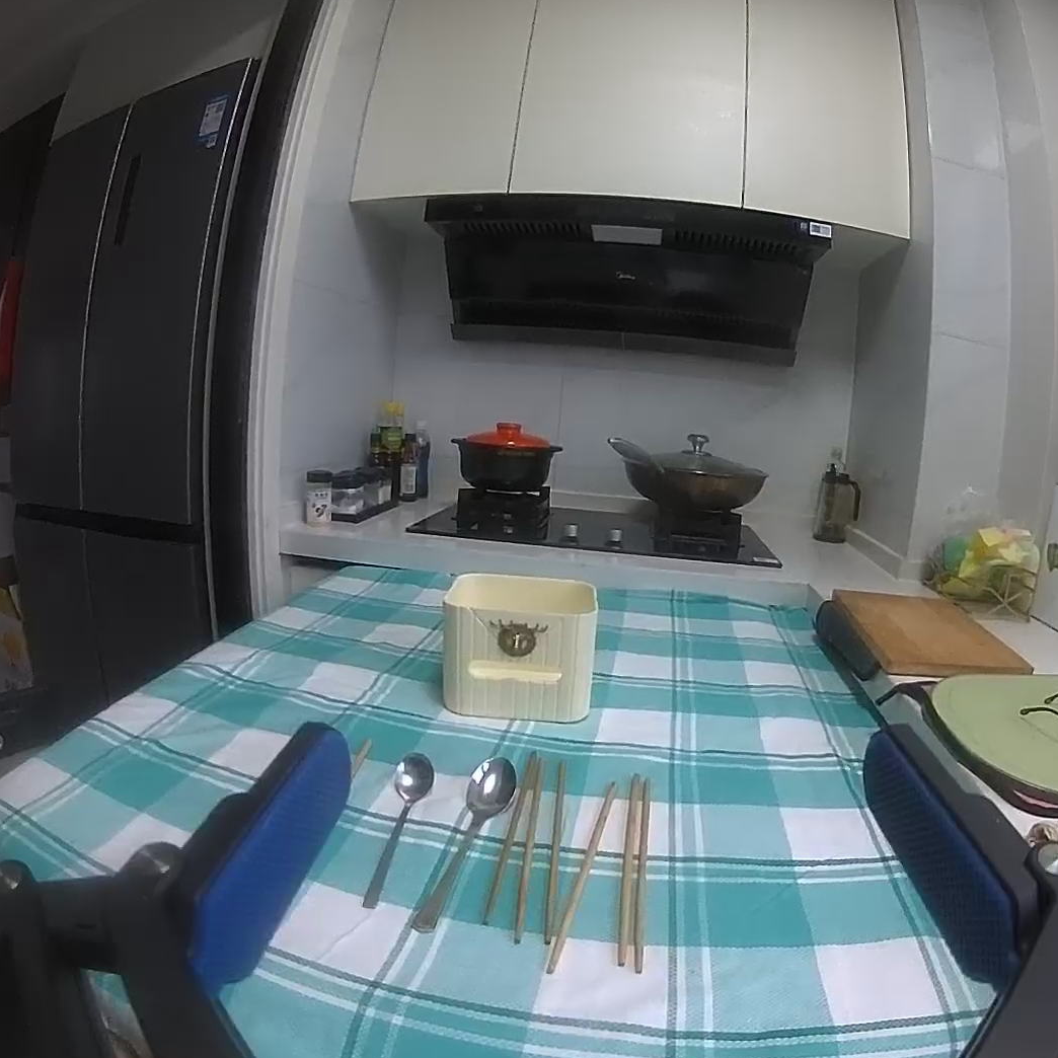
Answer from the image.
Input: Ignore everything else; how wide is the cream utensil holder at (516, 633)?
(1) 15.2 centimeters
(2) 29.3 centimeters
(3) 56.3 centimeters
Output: (1) 15.2 centimeters
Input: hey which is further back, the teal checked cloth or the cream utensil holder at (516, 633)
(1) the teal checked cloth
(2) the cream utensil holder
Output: (2) the cream utensil holder
